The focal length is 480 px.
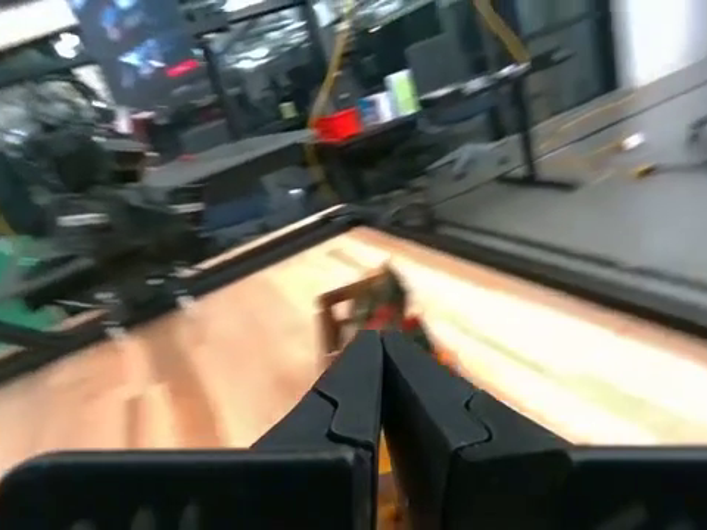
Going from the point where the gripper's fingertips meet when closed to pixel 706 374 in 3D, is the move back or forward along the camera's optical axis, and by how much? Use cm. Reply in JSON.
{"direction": "forward", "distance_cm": 19.8}

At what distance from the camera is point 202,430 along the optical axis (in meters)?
0.414

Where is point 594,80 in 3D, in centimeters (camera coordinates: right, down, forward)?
(226.8, -174.3, 454.8)

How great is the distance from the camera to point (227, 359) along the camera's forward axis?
1.709 feet

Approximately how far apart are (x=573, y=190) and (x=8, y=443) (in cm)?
318.5

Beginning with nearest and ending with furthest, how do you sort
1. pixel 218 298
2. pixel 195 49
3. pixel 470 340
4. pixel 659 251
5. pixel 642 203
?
pixel 470 340 → pixel 218 298 → pixel 195 49 → pixel 659 251 → pixel 642 203

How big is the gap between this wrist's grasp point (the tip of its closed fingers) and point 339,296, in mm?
341

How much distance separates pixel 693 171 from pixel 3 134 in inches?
162.59

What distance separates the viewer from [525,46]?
4.180m

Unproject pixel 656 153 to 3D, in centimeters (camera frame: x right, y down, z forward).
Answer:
(198.7, -73.0, 317.8)

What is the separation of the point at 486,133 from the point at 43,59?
10.489 feet

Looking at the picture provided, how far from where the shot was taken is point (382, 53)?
3.683 meters

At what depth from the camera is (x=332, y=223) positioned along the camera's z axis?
84.1cm

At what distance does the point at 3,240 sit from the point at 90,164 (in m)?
3.032

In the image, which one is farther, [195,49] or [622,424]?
[195,49]

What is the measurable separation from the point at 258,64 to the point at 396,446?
11.976 ft

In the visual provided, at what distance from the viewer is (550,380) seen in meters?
0.345

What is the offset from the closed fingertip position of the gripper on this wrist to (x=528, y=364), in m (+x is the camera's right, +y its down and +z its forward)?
(0.126, 0.057, 0.259)

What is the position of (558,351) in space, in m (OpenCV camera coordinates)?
(0.158, 0.066, 0.372)

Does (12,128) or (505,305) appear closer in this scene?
(505,305)

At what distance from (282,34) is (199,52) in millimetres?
2571

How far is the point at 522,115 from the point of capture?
3227 millimetres

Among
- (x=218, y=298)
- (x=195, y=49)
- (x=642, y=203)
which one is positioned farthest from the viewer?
(x=642, y=203)

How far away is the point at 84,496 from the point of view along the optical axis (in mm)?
35

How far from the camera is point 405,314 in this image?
1.225 ft

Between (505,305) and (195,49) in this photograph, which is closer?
(505,305)

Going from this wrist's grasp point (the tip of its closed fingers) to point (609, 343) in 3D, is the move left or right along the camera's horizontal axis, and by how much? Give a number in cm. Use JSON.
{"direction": "right", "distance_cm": 18.4}
